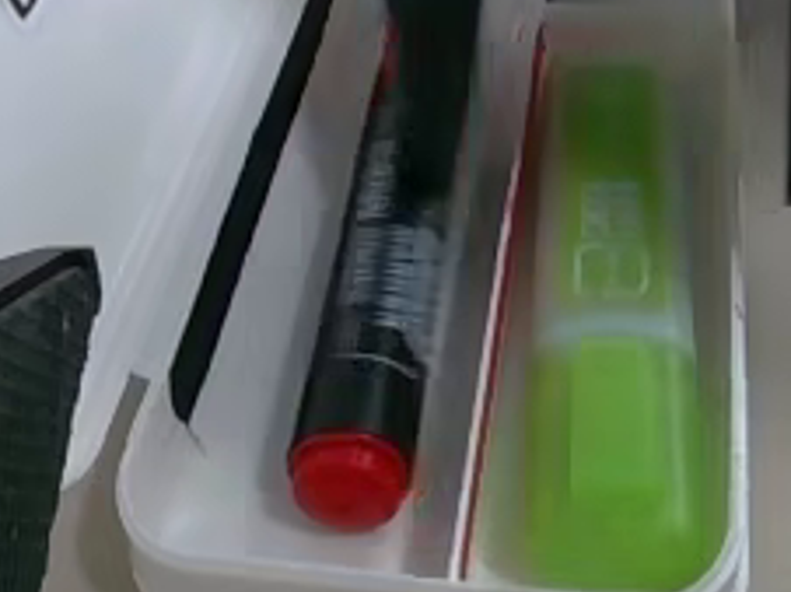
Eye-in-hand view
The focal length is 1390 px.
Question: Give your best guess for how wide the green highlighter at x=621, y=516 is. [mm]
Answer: 22 millimetres

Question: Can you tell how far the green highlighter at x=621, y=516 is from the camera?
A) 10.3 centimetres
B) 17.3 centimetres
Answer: B) 17.3 centimetres

